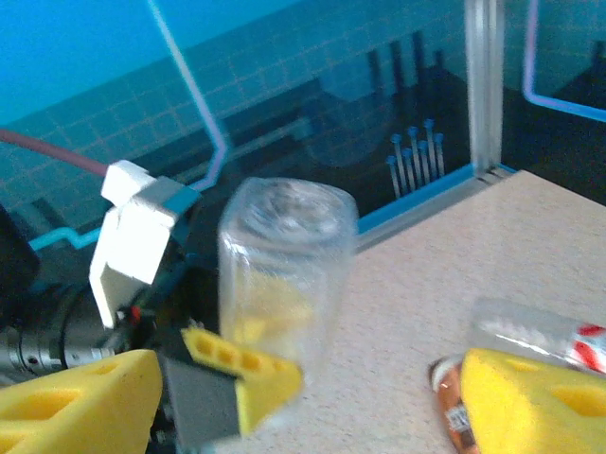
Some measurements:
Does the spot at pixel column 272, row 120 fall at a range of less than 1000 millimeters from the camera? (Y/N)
Y

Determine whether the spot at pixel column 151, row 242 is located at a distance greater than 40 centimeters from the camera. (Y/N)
N

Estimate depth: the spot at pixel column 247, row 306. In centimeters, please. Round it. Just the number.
17

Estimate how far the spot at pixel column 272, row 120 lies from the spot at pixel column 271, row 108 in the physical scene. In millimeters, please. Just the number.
20

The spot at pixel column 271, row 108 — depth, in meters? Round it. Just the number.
0.60

